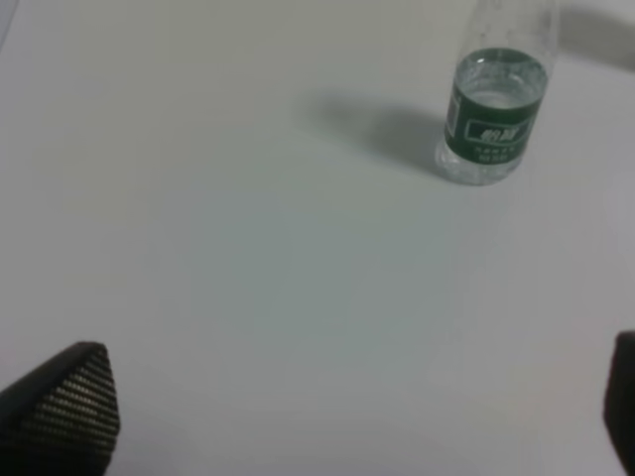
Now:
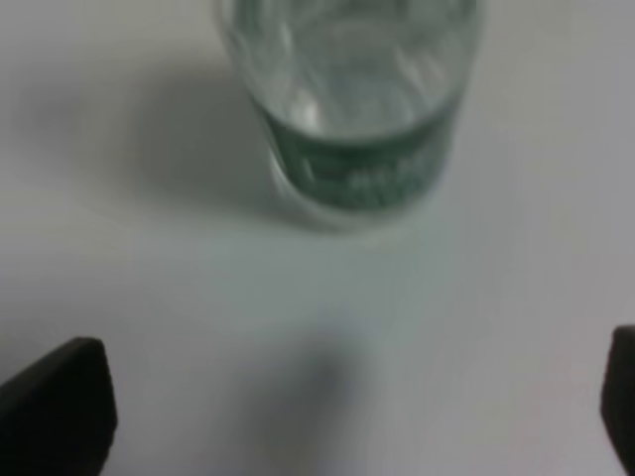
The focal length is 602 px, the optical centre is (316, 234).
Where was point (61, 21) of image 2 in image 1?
[341, 101]
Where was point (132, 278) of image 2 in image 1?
[353, 197]
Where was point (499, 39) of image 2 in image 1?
[533, 145]
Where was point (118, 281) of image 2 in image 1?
[347, 197]
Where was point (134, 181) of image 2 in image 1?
[361, 164]
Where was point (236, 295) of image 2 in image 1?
[397, 212]
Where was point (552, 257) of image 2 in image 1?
[540, 227]
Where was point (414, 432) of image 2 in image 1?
[465, 275]
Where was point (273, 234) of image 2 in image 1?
[417, 194]
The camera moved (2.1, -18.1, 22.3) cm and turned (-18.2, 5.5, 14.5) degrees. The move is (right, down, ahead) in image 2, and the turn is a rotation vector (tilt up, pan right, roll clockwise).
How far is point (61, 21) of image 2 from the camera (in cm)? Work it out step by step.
Match in image 1: (341, 101)
Lens distortion: small
Corrected for the turn = (341, 101) rotated by (18.2, -5.5, -14.5) degrees = (217, -116)
Parallax in x = 217 - 61 = 156 px
Pixels from centre = 217 - 316 = -99 px
Depth = (focal length · move right - pixels from centre · move ahead) / parallax = (602 · 2.1 - (-99) · 22.3) / 156 = (1264.2 - (-2207.7)) / 156 = 3471.9 / 156 = 22.3 cm
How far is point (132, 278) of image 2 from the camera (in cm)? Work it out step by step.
Match in image 1: (353, 197)
Lens distortion: small
Corrected for the turn = (353, 197) rotated by (18.2, -5.5, -14.5) degrees = (259, -5)
Parallax in y = -5 - 278 = -283 px
Pixels from centre = -5 - 234 = -239 px
Depth = (focal length · move down - pixels from centre · move ahead) / parallax = (602 · (-18.1) - (-239) · 22.3) / (-283) = (-10896.2 - (-5329.7)) / (-283) = -5566.5 / (-283) = 19.7 cm
